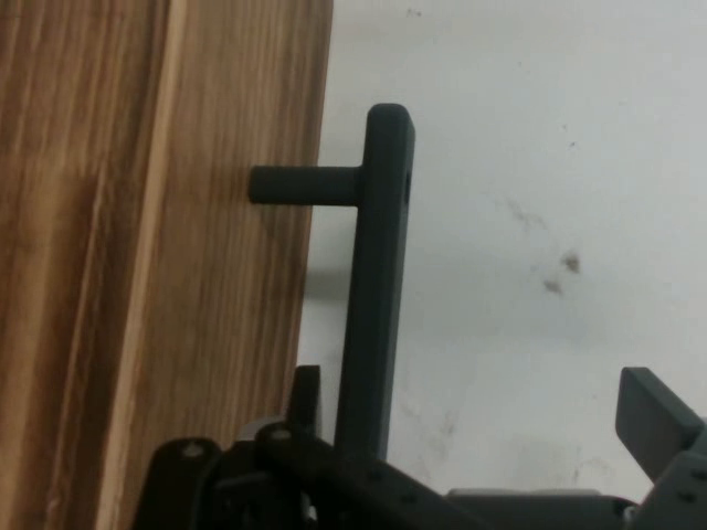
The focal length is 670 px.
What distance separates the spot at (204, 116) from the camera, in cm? Estimated at 19.8 cm.
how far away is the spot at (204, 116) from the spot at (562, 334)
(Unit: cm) I'd say 15.4 cm.
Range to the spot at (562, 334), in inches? Depth: 10.1 in.
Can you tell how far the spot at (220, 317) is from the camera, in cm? Looks like 21.4 cm.
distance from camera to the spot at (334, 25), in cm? It's about 30.9 cm away.
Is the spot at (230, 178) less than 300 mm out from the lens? Yep.
